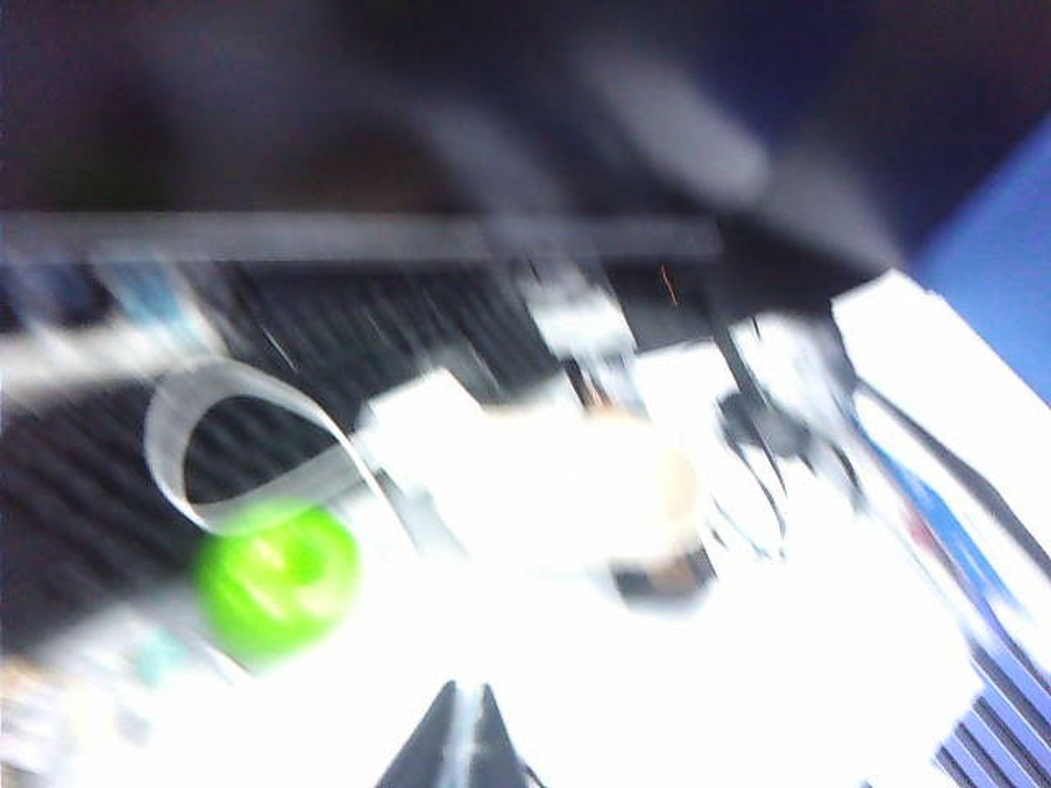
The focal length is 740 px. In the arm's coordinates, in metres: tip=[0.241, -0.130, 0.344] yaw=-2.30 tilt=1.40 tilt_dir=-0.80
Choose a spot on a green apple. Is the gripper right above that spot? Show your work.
Green apple: at (275, 575)
Going straight down, the gripper lands: below the picture
Gap right in the picture ≈ -0.034 m
Gap up in the picture ≈ 0.179 m
Picture right, in the arm's axes = (cos(yaw), sin(yaw)) = (cos(-2.30), sin(-2.30)) = (-0.666, -0.746)
Picture up, in the arm's axes = (-sin(yaw), cos(yaw)) = (0.746, -0.666)
Move = gap right × picture right + gap up × picture up = -0.034 × (-0.666, -0.746) + 0.179 × (0.746, -0.666) = (0.156, -0.094) m
New position = tip + move = (0.241, -0.130) + (0.156, -0.094) = (0.397, -0.224) m
Length of the move = √(0.156² + (-0.094)²) = 0.182 m
Lined up (within 0.02 m)? 0.182 ≥ 0.02, so no
